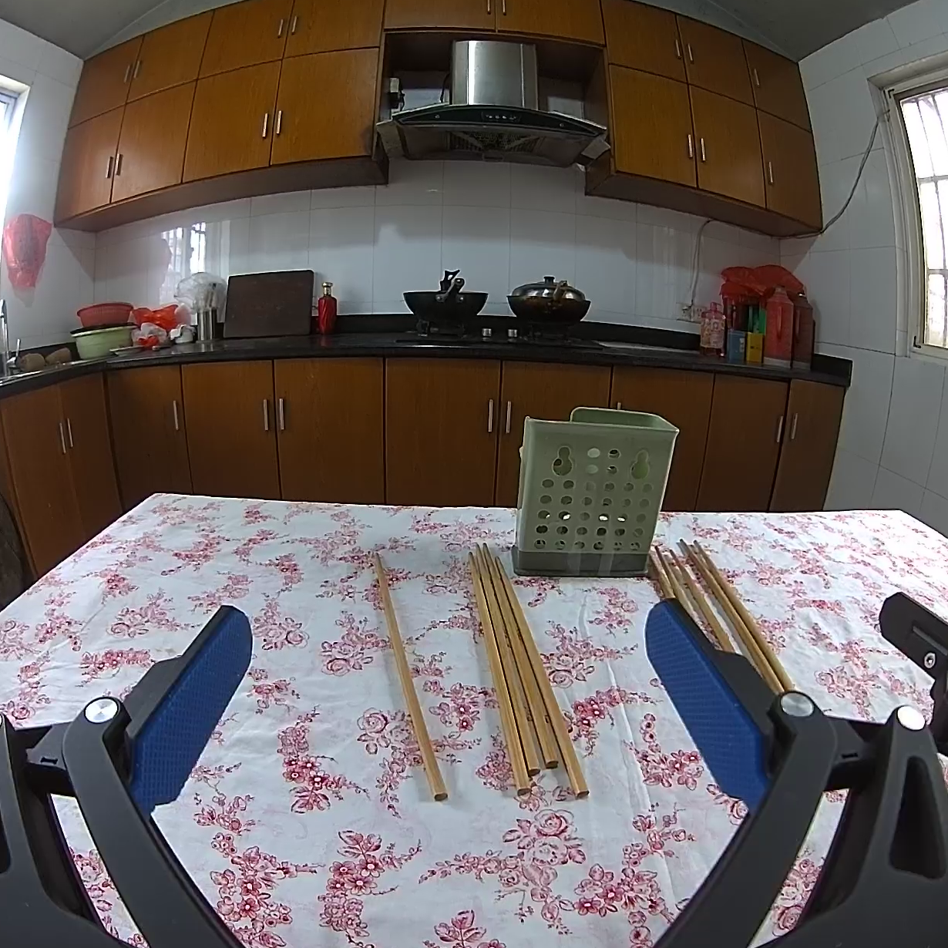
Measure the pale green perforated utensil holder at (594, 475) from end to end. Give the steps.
Real span ≈ 15.3 cm
Edges: (588, 575), (602, 408)
Span in pixels = √((602 − 588)² + (575 − 408)²) = 168 px
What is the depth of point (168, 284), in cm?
189.6
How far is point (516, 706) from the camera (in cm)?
25.6
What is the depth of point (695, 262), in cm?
187.7
